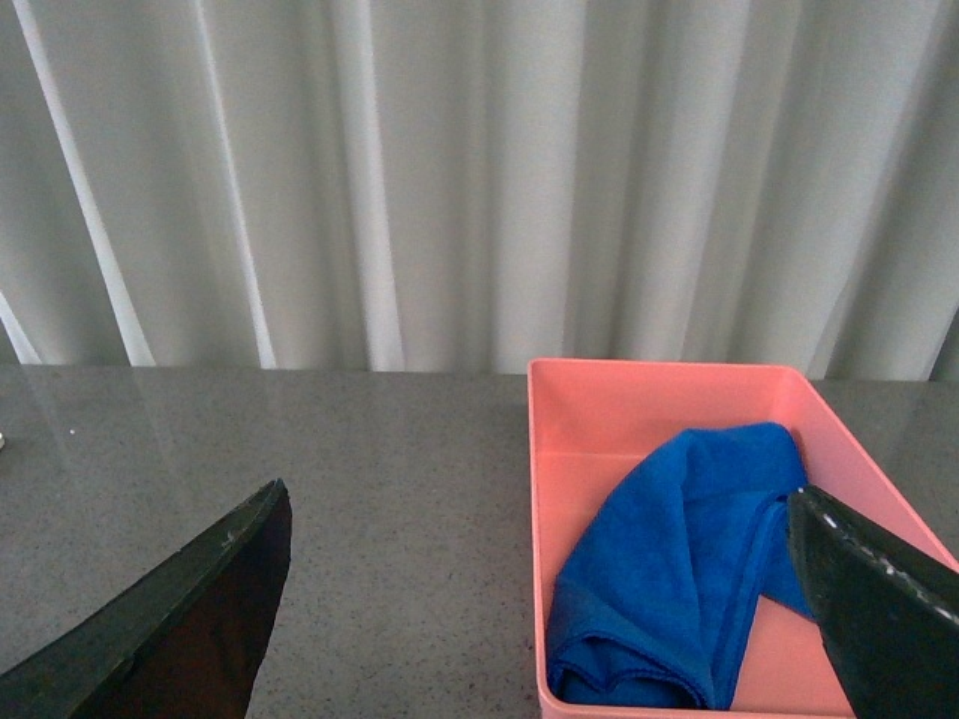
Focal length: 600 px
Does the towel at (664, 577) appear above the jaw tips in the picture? no
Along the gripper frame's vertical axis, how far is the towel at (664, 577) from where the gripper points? 26.6 centimetres down
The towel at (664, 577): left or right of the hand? right
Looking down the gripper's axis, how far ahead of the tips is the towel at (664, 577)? 21.1 centimetres
